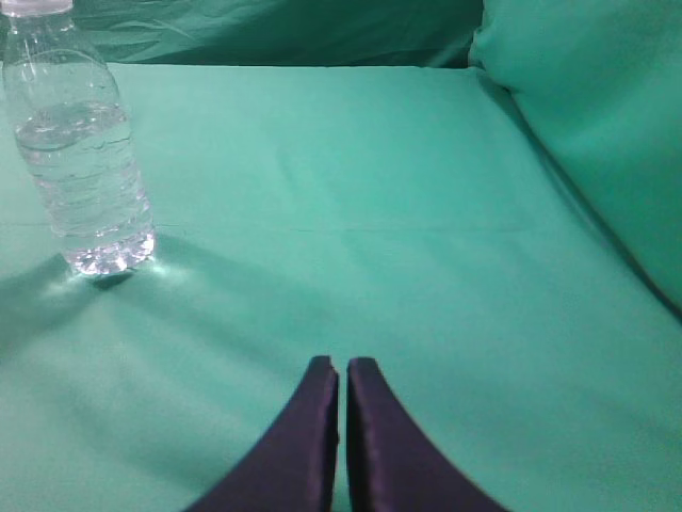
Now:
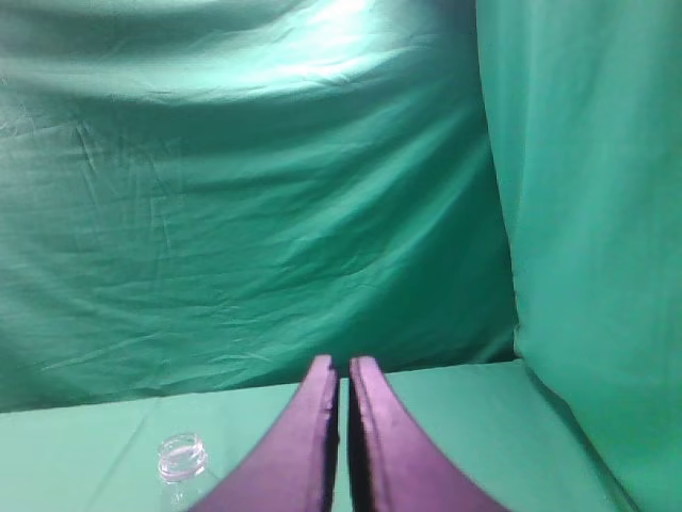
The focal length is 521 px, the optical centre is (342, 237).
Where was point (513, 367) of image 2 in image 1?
[465, 74]
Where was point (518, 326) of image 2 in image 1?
[480, 29]
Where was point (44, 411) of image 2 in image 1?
out of view
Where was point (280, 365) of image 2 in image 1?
[201, 42]
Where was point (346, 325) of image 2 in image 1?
[283, 1]
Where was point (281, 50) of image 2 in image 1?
out of view
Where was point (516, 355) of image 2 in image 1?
[470, 63]
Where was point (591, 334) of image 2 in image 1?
out of view
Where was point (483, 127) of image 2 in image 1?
out of view
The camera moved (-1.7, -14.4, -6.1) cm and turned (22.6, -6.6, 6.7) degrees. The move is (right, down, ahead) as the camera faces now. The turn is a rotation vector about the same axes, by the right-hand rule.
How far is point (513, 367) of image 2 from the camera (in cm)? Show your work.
Same point in image 1: (465, 74)
Lens distortion: small
With the camera's turn undone = (465, 74) rotated by (-22.6, 6.6, -6.7) degrees = (516, 266)
Shift in y = 266 - 367 = -101 px
Pixels from centre = 266 - 237 = 29 px
Depth = (focal length · move down - pixels from centre · move ahead) / shift = (521 · (-14.4) - 29 · (-6.1)) / (-101) = (-7502.4 - (-176.9)) / (-101) = -7325.5 / (-101) = 72.5 cm
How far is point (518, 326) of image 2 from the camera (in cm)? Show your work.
Same point in image 1: (480, 29)
Lens distortion: small
With the camera's turn undone = (480, 29) rotated by (-22.6, 6.6, -6.7) degrees = (521, 224)
Shift in y = 224 - 326 = -102 px
Pixels from centre = 224 - 237 = -13 px
Depth = (focal length · move down - pixels from centre · move ahead) / shift = (521 · (-14.4) - (-13) · (-6.1)) / (-102) = (-7502.4 - 79.3) / (-102) = -7581.7 / (-102) = 74.3 cm
